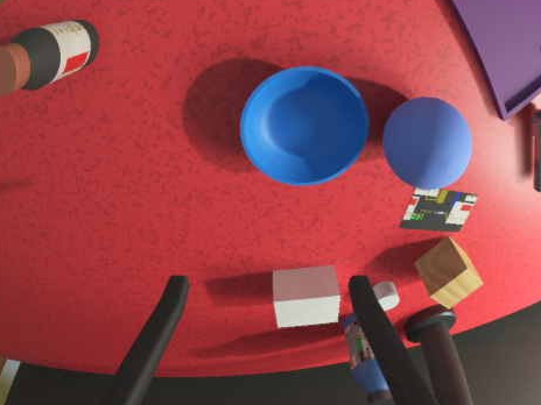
the bottle at x=41, y=56 range from camera:
13.0 cm
z offset the spot at pixel x=286, y=242 from the bowl at x=304, y=126:
7.8 cm
estimated depth of the block at x=306, y=296:
30.4 cm
sensor-to-card at x=437, y=210 distance:
29.1 cm
the ball at x=427, y=143 observed depth:
17.9 cm
